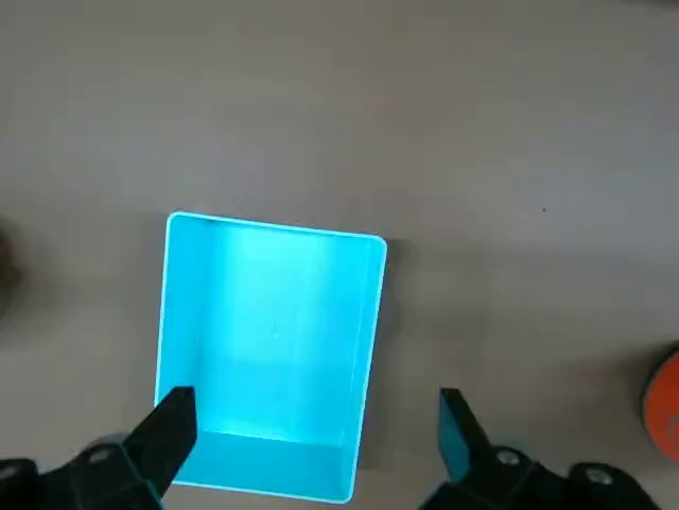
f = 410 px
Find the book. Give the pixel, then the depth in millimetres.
This image doesn't seem to have a book in it.
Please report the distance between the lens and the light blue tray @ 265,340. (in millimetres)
Relative to the camera, the light blue tray @ 265,340 sits at a depth of 565 millimetres.
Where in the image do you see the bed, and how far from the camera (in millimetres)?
I'd need a view that shows the bed, and this one doesn't.
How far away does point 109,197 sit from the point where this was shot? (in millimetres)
Point 109,197 appears at a camera distance of 543 millimetres.
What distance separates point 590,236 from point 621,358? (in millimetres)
The segment joining point 590,236 and point 621,358 has a length of 177 millimetres.
